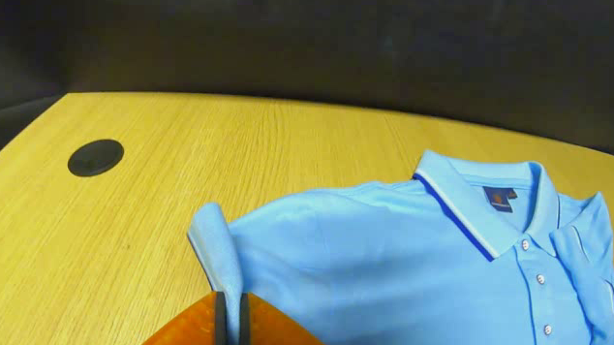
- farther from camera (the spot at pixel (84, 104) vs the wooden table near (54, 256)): the spot at pixel (84, 104)
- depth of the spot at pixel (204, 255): 0.153 m
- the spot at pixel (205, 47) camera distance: 0.260 m
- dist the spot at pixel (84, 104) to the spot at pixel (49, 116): 0.045 m
